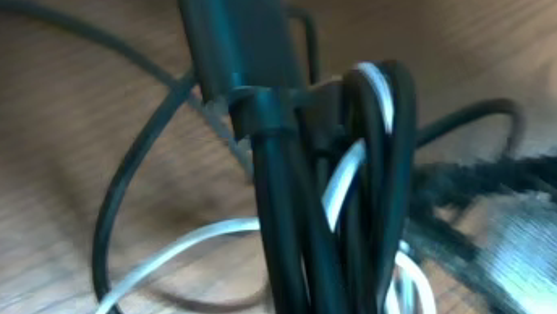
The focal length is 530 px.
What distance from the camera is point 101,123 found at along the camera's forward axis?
0.712ft

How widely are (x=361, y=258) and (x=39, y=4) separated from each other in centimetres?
18.2

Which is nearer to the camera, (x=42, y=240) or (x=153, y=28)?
(x=42, y=240)

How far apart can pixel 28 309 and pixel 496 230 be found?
0.578 ft

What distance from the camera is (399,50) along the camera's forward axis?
0.284 m

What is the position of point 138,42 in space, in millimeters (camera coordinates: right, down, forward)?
(-57, -47, 225)

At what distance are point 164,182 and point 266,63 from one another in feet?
0.471

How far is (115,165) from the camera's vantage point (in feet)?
0.716

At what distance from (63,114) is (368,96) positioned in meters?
0.154

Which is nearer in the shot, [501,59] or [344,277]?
[344,277]

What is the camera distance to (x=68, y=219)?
21.0cm

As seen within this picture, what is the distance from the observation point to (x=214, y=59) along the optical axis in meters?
0.090

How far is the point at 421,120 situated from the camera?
0.288 m

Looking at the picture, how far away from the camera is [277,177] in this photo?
79 millimetres

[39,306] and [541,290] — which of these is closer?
[541,290]

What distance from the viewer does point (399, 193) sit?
0.276 ft

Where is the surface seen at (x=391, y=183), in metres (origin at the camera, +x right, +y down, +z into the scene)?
(0.018, 0.004, 0.084)

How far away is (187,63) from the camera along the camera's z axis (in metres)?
0.233

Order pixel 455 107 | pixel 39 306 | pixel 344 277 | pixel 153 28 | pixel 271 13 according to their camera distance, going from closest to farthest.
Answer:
1. pixel 344 277
2. pixel 271 13
3. pixel 39 306
4. pixel 153 28
5. pixel 455 107

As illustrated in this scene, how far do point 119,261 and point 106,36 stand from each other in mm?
90

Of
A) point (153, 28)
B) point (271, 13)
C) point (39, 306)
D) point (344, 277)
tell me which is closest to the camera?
point (344, 277)

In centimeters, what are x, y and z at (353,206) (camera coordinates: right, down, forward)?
(1.2, 0.8, 8.4)
